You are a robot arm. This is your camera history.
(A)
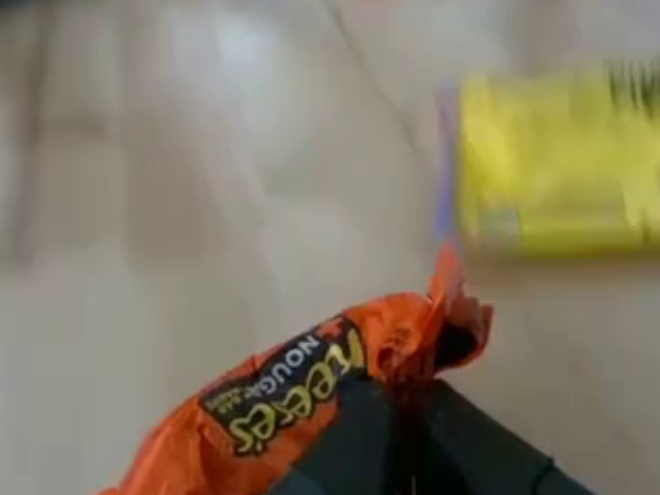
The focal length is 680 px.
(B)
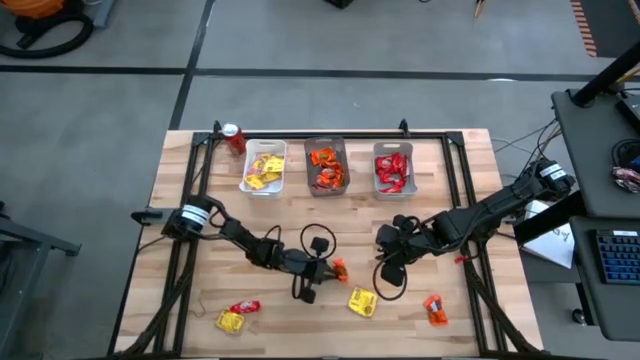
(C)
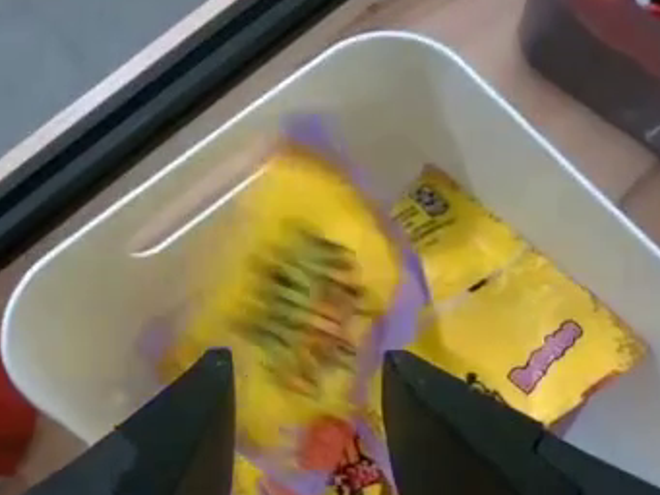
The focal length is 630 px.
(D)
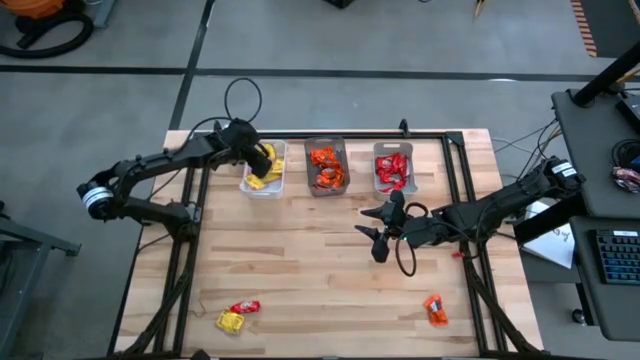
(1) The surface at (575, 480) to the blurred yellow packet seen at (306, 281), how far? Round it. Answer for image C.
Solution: 12 centimeters
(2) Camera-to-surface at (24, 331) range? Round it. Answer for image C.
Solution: 14 centimeters
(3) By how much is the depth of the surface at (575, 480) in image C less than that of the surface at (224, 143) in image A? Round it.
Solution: 16 centimeters
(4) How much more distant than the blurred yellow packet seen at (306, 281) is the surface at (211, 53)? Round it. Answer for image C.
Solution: 7 centimeters
